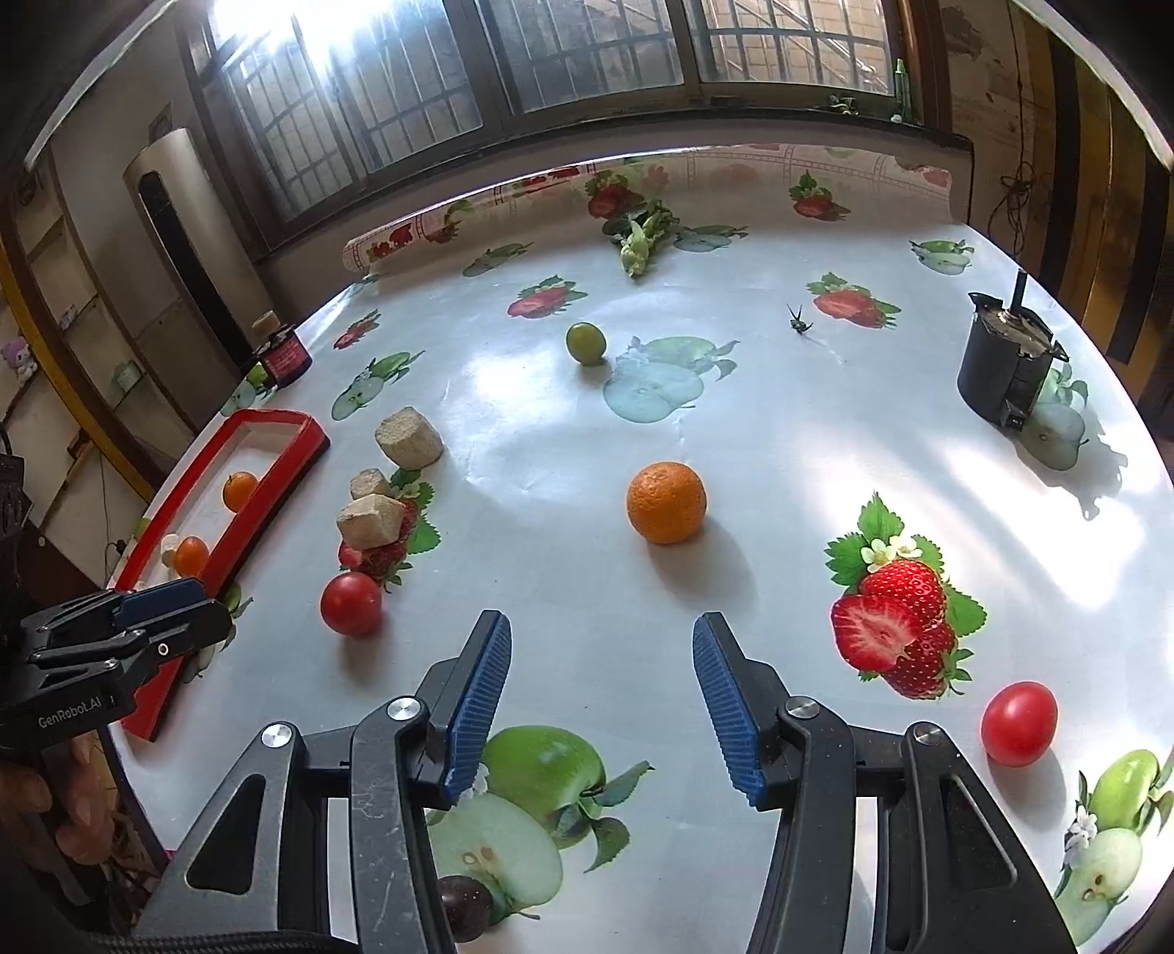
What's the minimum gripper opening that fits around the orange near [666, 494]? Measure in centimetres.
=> 3.3
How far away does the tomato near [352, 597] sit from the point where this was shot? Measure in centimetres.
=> 18.7
